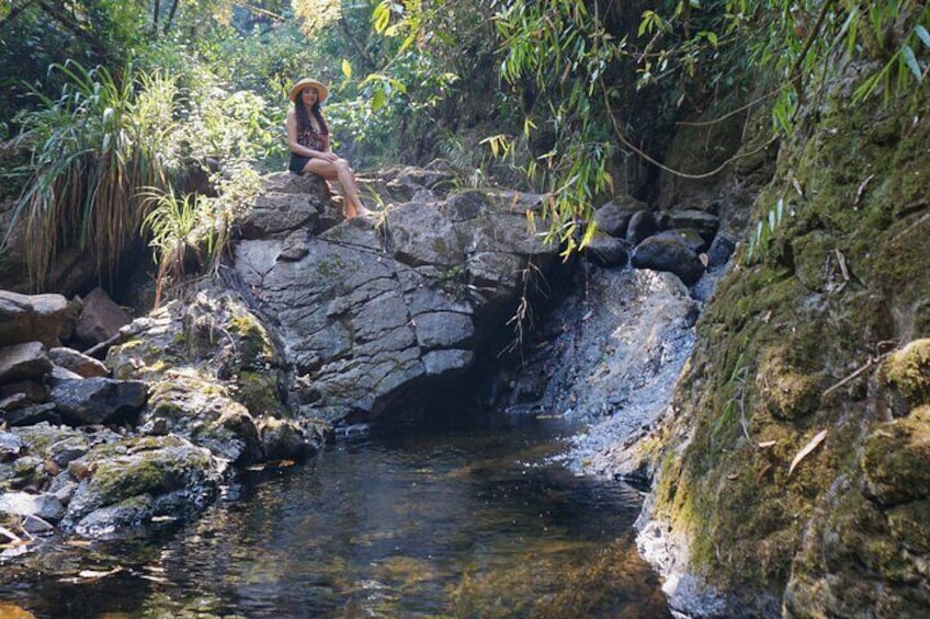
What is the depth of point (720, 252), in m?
8.504
